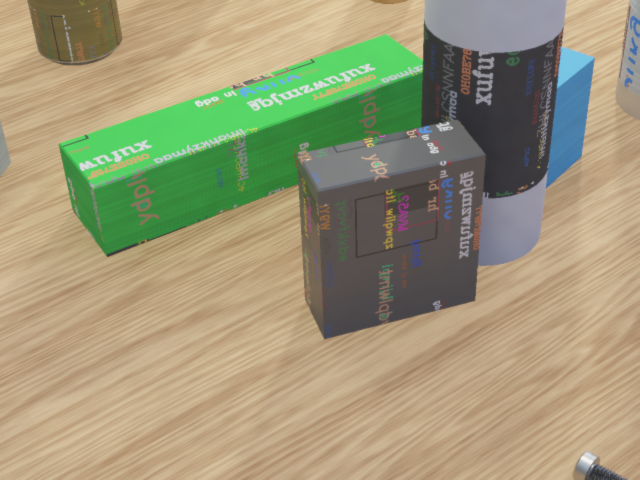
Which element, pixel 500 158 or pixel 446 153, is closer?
pixel 446 153

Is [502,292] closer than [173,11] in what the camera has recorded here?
Yes

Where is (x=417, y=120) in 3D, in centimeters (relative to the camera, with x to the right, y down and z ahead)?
(5.3, -6.5, 61.6)

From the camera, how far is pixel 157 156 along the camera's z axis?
1.786ft

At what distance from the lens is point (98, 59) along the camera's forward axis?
0.700 meters

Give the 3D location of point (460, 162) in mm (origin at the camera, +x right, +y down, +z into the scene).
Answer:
(58, -32, 466)

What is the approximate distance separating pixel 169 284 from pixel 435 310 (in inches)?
4.96

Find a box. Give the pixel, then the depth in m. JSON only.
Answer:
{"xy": [390, 226], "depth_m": 0.474}

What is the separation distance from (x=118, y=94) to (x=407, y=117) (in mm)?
179

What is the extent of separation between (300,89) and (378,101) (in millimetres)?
41

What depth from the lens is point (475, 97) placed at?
48.2 centimetres

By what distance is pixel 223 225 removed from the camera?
1.870ft

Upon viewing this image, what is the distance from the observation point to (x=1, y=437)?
0.465 m

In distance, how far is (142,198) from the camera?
0.544 meters

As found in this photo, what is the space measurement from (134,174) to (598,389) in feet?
0.763

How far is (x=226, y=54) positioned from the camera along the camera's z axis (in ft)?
2.312

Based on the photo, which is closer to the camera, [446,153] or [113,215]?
[446,153]

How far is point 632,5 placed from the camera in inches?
23.89
